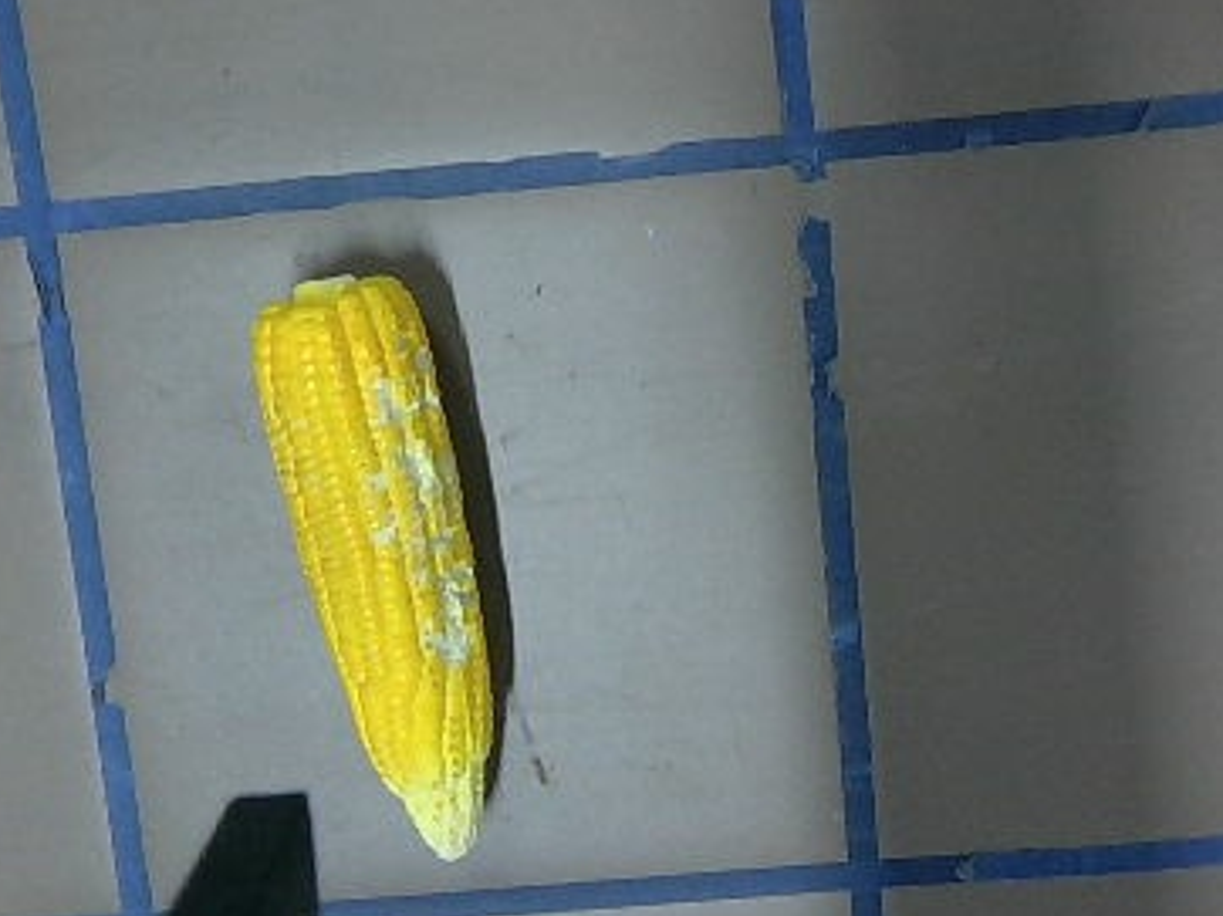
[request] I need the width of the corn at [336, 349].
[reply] 5 cm
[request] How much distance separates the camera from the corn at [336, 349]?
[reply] 44 cm
